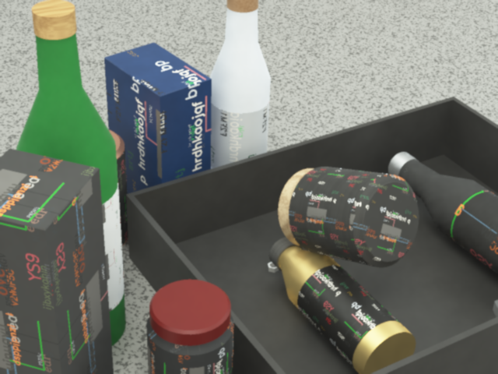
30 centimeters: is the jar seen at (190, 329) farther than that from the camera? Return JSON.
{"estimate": true}
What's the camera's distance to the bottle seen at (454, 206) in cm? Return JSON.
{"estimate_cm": 90.0}
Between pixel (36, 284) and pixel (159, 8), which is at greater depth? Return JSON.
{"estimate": "pixel (159, 8)"}
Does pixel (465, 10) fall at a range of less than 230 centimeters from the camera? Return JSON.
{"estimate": true}
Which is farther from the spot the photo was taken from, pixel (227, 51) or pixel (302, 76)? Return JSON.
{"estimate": "pixel (302, 76)"}
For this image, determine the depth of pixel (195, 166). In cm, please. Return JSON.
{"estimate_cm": 91.3}
